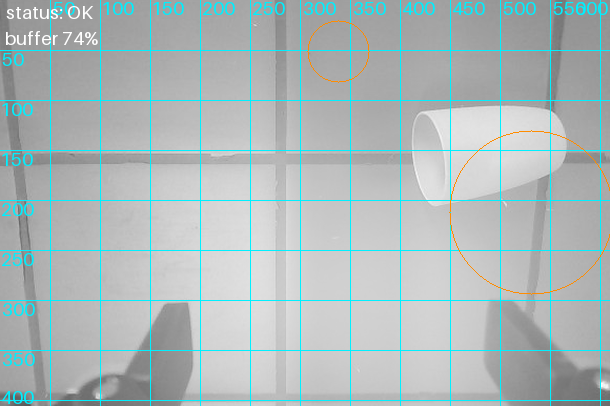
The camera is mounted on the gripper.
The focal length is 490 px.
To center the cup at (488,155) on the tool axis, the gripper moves 13 cm right and 2 cm up.
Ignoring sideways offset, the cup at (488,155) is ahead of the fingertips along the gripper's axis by 23 cm.
